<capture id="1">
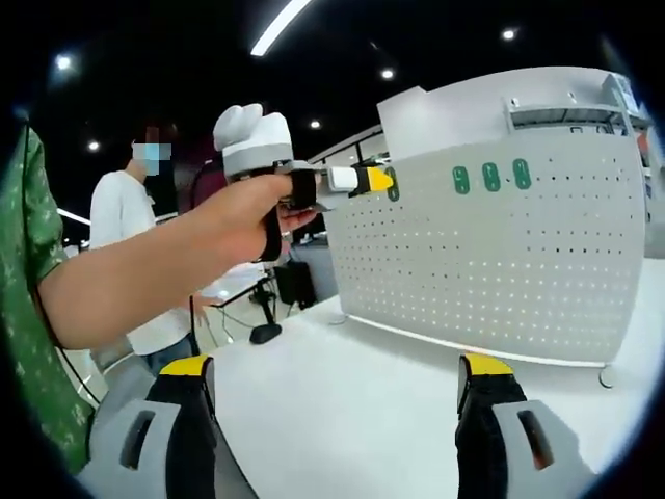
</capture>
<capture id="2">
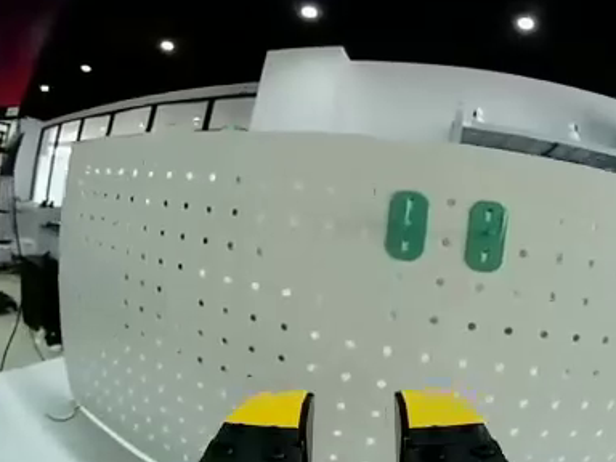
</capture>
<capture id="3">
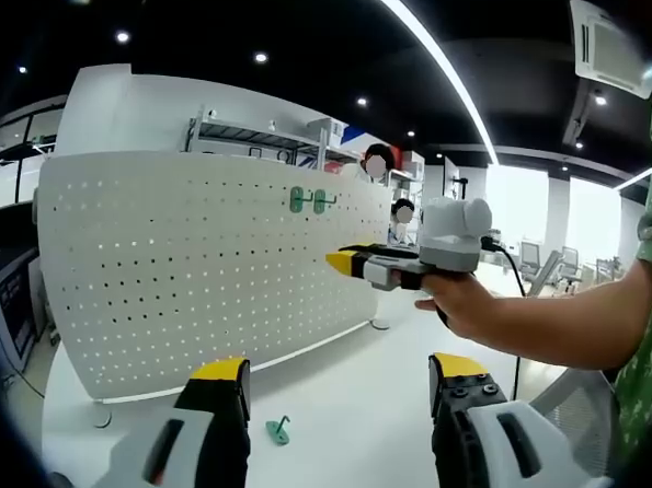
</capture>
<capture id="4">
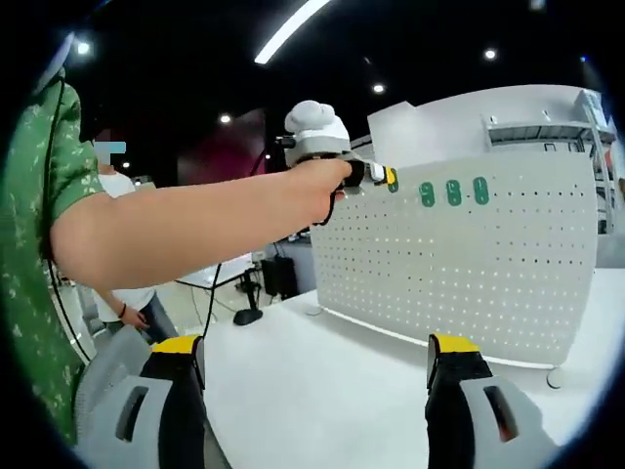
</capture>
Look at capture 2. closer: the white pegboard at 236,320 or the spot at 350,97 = white pegboard at 236,320
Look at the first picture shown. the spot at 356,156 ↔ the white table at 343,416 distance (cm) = 429.1
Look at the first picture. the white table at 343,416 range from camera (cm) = 27.4
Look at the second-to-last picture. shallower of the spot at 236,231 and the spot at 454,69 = spot at 236,231
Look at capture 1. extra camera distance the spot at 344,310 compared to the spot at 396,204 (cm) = 22.1
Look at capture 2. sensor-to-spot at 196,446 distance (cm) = 27.6
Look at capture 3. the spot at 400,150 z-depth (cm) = 469.4
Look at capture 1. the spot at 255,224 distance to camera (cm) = 17.3
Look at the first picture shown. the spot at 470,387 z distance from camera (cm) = 6.5
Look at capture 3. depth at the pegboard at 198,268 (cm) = 29.1
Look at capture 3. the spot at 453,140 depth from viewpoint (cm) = 416.0
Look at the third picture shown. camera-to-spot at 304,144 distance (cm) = 275.1
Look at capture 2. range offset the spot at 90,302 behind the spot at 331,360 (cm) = 10.8
